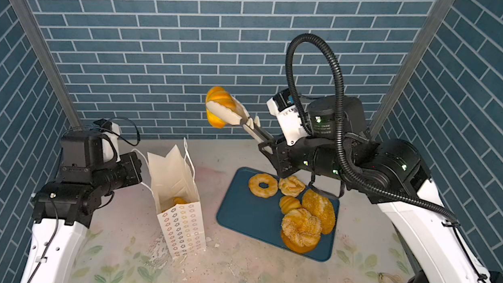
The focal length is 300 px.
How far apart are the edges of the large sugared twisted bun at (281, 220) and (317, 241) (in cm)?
11.8
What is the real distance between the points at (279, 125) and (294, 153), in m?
0.055
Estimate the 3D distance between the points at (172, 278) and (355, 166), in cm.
66.8
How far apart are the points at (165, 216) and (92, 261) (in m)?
0.363
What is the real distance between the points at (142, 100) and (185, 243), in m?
0.579
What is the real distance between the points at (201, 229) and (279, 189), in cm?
35.5
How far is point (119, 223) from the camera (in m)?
0.992
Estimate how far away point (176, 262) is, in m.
0.909
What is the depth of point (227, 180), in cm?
112.2
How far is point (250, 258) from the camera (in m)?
0.919
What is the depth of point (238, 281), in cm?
87.5
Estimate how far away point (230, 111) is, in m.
0.641
